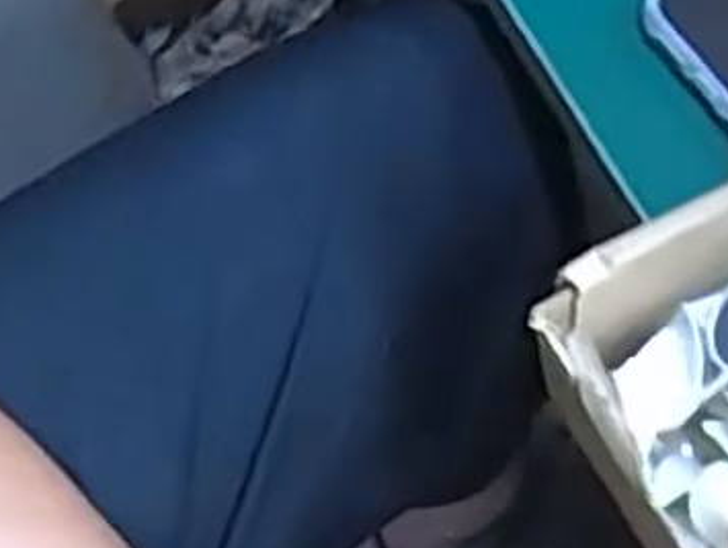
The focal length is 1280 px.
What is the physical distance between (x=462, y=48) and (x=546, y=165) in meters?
0.05

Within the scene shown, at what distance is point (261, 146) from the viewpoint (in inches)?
17.09

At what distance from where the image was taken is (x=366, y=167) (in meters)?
0.43

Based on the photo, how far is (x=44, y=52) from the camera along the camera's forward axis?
1356mm

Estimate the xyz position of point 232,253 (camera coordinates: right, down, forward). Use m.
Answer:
(-0.046, -0.007, 0.455)

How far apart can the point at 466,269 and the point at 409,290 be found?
0.02m

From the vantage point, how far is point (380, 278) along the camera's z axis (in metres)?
0.45

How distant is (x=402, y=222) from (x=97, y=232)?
0.355ft

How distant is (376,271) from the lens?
0.45 m

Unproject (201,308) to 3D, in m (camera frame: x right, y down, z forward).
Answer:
(-0.058, 0.012, 0.468)

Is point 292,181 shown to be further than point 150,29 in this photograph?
No

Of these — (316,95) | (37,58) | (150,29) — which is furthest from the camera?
(37,58)

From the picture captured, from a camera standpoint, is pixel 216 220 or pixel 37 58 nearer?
pixel 216 220

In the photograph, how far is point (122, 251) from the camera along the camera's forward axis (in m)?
0.46

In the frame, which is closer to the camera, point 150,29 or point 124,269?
point 124,269

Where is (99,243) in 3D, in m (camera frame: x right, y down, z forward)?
(-0.093, -0.011, 0.460)

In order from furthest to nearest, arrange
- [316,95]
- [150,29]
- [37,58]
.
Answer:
[37,58], [150,29], [316,95]

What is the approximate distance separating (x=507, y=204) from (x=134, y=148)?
12.9 centimetres

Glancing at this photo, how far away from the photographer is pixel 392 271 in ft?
1.48

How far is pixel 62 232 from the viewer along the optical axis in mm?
459

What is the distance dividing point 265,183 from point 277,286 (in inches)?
1.58

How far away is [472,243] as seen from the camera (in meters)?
0.44
